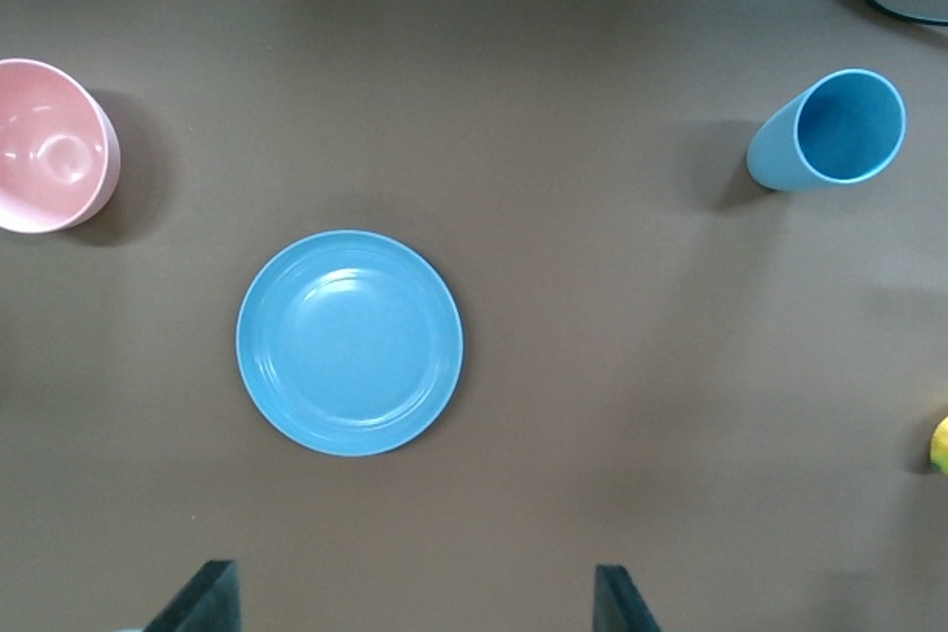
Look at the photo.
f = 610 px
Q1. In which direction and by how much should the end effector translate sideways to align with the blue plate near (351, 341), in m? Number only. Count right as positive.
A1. -0.086

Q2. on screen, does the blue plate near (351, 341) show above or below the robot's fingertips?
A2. above

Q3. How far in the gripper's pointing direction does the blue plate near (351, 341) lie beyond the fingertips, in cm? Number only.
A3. 39.3

